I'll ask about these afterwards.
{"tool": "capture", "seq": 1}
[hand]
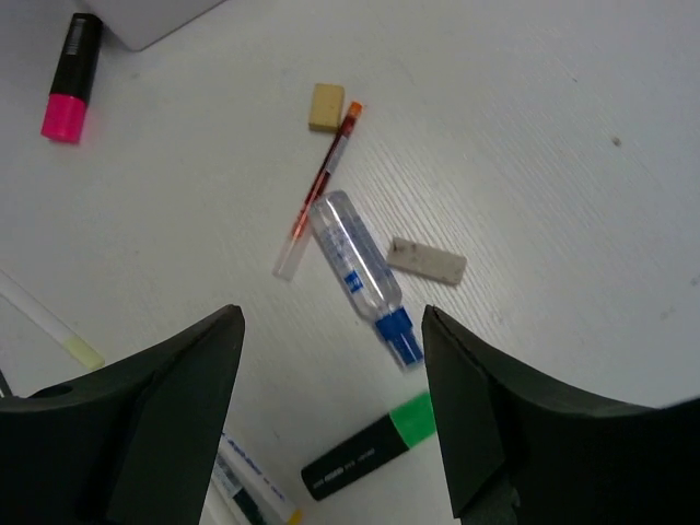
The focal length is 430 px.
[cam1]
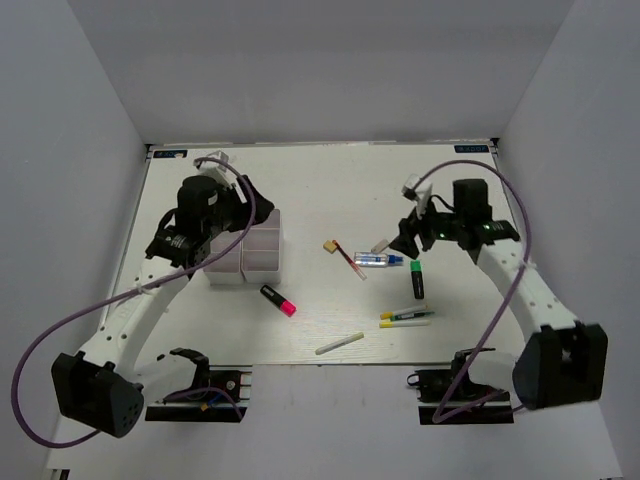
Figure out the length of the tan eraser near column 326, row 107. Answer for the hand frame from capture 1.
~0.036 metres
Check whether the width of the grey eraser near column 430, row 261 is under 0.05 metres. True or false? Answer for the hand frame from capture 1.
true
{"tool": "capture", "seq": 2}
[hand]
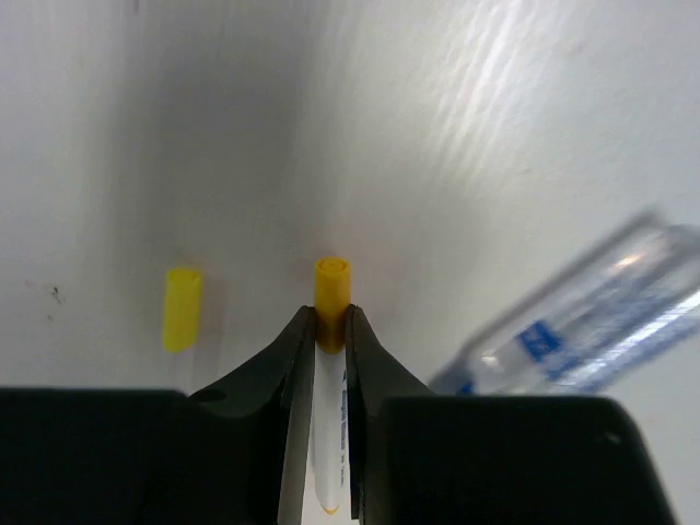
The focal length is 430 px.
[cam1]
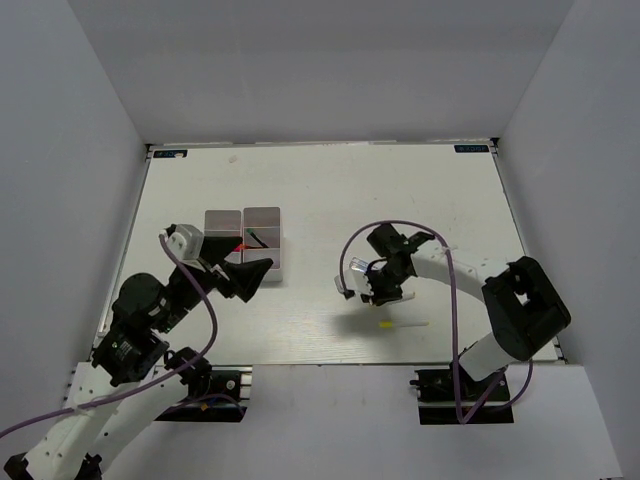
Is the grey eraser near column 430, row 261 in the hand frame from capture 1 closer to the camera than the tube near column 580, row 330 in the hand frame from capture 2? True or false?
false
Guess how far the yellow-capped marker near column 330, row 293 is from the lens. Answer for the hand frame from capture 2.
~0.138 metres
